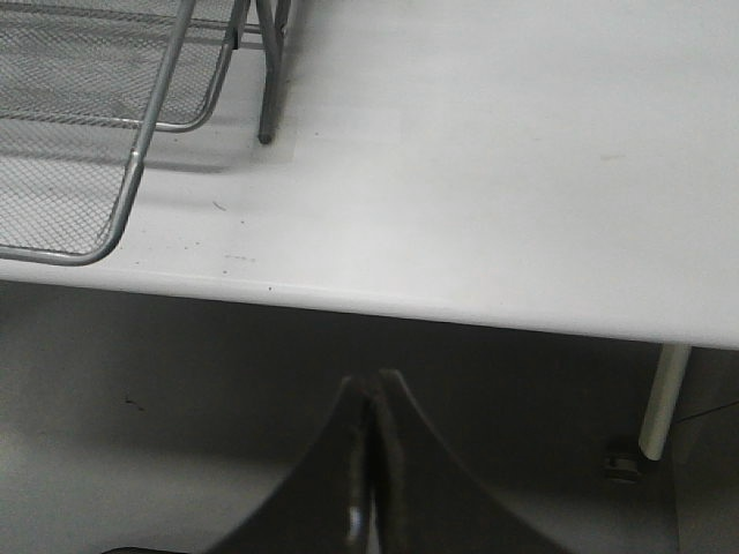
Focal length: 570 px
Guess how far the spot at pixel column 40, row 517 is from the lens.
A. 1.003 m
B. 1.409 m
A.
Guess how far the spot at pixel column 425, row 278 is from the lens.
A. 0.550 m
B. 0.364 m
B.
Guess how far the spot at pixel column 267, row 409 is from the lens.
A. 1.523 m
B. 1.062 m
B.
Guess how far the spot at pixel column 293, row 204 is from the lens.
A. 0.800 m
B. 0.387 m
B.
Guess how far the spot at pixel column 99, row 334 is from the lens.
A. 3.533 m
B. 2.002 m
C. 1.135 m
C.
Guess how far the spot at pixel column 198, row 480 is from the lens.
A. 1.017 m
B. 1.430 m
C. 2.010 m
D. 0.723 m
A.
